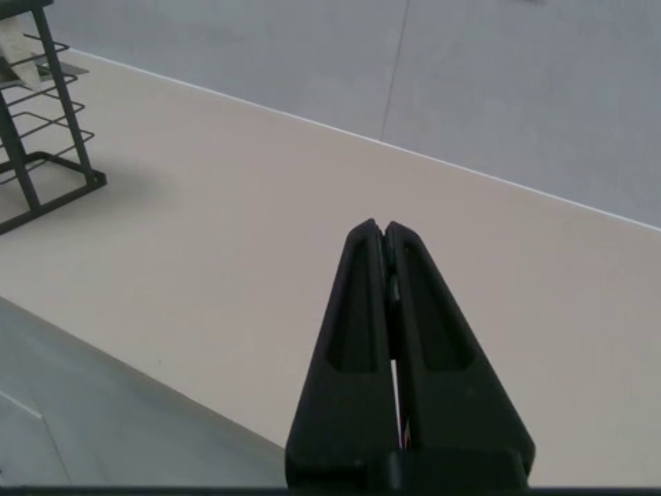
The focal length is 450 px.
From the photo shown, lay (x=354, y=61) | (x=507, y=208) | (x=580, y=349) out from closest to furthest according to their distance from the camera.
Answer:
(x=580, y=349) → (x=507, y=208) → (x=354, y=61)

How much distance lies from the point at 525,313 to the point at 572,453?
15.1 cm

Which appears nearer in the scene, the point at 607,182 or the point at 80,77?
the point at 607,182

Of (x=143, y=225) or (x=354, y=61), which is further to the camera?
(x=354, y=61)

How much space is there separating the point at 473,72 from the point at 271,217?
38.5cm

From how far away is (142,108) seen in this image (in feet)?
2.565

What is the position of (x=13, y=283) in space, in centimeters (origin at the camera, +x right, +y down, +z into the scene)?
(-29.2, 3.3, 42.3)

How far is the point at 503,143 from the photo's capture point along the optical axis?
703 millimetres

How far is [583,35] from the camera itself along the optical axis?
570 mm

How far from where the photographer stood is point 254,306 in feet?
1.394

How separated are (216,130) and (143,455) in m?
0.483

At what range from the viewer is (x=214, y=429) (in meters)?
0.354

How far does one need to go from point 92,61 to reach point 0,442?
29.24 inches

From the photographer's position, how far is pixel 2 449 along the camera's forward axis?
0.758 meters

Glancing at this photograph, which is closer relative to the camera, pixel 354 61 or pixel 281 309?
pixel 281 309

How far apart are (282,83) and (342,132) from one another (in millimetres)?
169

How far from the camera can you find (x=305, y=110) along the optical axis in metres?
0.847

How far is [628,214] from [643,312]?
255mm

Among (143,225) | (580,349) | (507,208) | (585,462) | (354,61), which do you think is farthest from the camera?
(354,61)

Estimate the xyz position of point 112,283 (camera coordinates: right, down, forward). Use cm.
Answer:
(-20.7, 3.4, 43.4)

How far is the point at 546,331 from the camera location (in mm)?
435

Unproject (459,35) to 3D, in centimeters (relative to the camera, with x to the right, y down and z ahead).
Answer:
(18.9, -31.3, 64.7)

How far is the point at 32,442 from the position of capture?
673 mm
